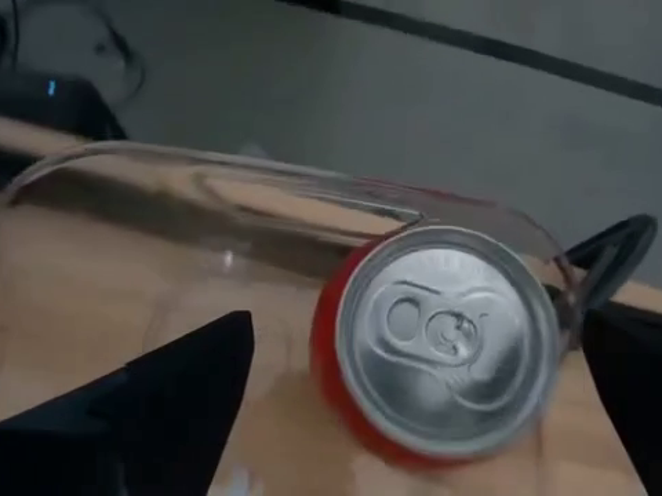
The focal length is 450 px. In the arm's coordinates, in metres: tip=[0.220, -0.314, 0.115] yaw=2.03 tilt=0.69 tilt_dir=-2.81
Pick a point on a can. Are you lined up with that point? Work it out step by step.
Can: at (437, 336)
Where the gripper would land, going straight down: (401, 334)
Gap right in the picture ≈ 0.009 m
Gap up in the picture ≈ -0.001 m
Picture right, in the arm's axes = (cos(yaw), sin(yaw)) = (cos(2.03), sin(2.03)) = (-0.443, 0.896)
Picture up, in the arm's axes = (-sin(yaw), cos(yaw)) = (-0.896, -0.443)
Move = gap right × picture right + gap up × picture up = 0.009 × (-0.443, 0.896) + (-0.001) × (-0.896, -0.443) = (-0.003, 0.009) m
New position = tip + move = (0.220, -0.314) + (-0.003, 0.009) = (0.217, -0.305) m
Distance to move = √((-0.003)² + 0.009²) = 0.009 m
Lined up (within 0.02 m)? 0.009 < 0.02, so yes
